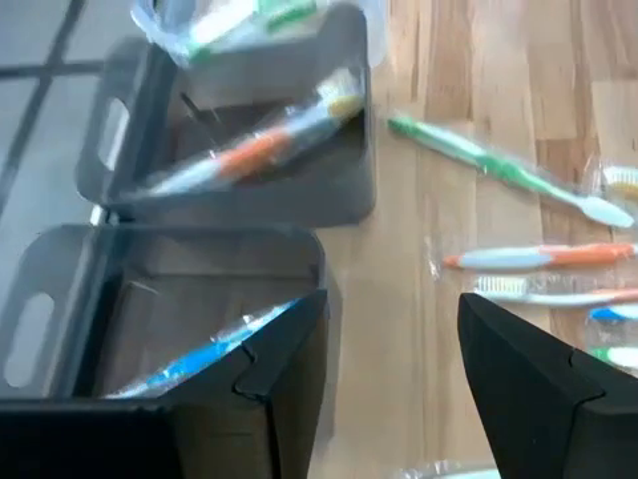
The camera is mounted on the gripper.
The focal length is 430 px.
Q: is the spot at pixel (523, 24) behind the spot at pixel (473, 341) depth-wise
A: Yes.
Q: So how far away from us is the spot at pixel (475, 351) in this picture? Answer in inches.
A: 3.6 inches.
Q: How far does the spot at pixel (475, 351) sit from the spot at pixel (585, 417)? Answer in inches.
A: 1.5 inches.
Q: hey which is further back, the spot at pixel (382, 39) or the spot at pixel (585, 417)
A: The spot at pixel (382, 39).
Q: Compare the depth of the spot at pixel (85, 329) and the spot at pixel (511, 389); which is closer to the camera?
A: The spot at pixel (511, 389).
